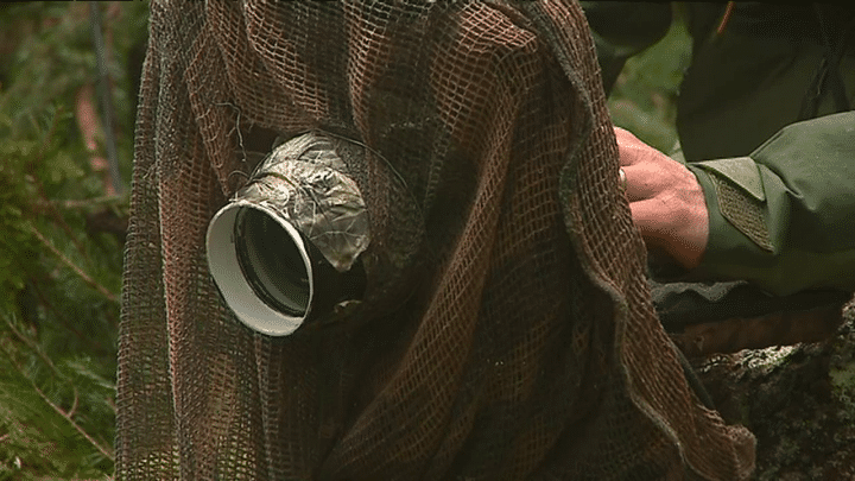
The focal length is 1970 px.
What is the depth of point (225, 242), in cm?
154.0
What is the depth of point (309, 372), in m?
1.61
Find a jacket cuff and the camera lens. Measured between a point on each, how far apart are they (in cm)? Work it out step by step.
Jacket cuff: pixel (733, 219), depth: about 163.1 cm
Camera lens: pixel (272, 263), depth: about 155.2 cm
Gap in the image plane: about 37.7 cm
Depth gap = 163.1 - 155.2 = 7.9 cm
Total distance = sqrt(gap in the image plane^2 + depth gap^2) = sqrt(37.7^2 + 7.9^2) = 38.5 cm
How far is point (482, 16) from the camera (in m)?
1.49
